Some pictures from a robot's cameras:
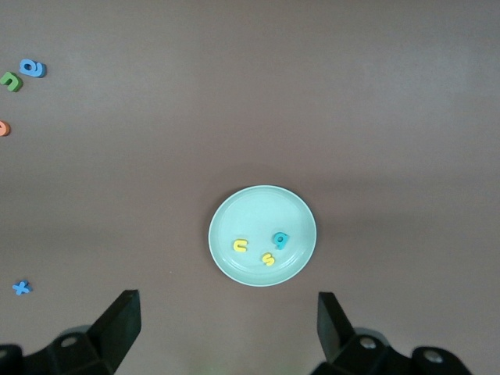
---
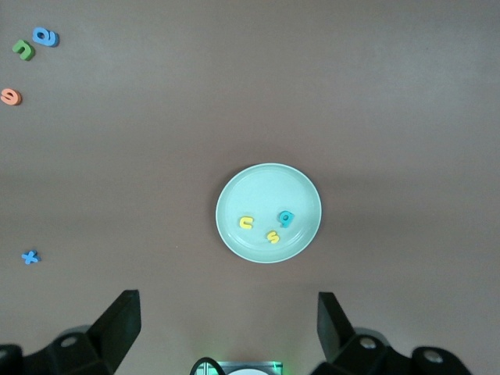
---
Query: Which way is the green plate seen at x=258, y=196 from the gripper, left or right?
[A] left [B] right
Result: B
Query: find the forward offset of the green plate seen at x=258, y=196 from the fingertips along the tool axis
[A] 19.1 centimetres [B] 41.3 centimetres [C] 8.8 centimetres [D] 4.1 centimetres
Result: B
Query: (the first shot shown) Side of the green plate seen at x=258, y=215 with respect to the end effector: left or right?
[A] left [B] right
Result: B
